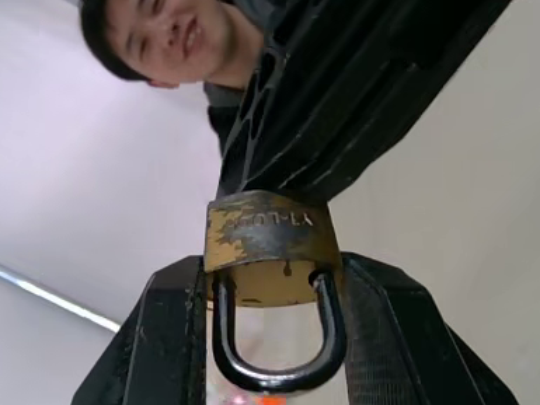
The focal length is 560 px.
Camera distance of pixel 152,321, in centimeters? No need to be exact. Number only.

7

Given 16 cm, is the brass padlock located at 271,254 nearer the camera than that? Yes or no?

Yes

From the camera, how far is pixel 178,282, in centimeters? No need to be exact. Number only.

8

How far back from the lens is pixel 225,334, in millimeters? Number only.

90

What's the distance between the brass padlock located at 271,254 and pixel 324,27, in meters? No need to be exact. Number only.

0.04

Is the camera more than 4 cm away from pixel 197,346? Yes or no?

Yes

